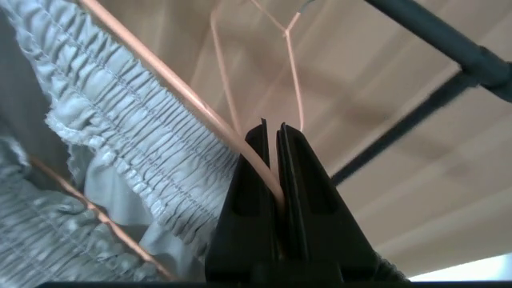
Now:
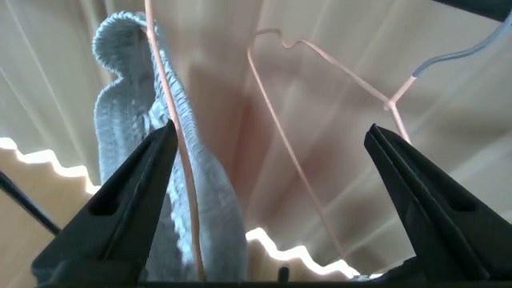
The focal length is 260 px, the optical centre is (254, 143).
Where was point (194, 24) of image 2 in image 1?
out of view
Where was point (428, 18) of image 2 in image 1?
[344, 15]
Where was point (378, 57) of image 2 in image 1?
[307, 41]
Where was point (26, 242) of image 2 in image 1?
out of view
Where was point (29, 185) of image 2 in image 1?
out of view
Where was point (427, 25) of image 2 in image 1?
[343, 21]
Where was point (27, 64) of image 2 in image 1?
out of view
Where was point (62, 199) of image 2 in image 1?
out of view
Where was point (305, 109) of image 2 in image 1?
[245, 79]
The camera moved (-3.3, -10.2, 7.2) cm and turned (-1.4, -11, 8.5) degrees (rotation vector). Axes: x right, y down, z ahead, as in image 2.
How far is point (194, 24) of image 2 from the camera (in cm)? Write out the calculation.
In image 1: out of view, so can't triangulate
Estimated depth ≈ 43.4 cm
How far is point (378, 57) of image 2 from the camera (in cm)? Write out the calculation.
In image 1: (307, 41)
Lens distortion: small
Corrected for the turn = (307, 41) rotated by (1.4, 11, -8.5) degrees = (345, 17)
Disparity in y = 17 - 57 = -40 px
Pixels from centre = 17 - 143 = -126 px
Depth = (focal length × move down - pixels from centre × move ahead) / disparity = (260 × (-10.2) - (-126) × 7.2) / (-40) = (-2652 - (-907.2)) / (-40) = -1744.8 / (-40) = 43.6 cm
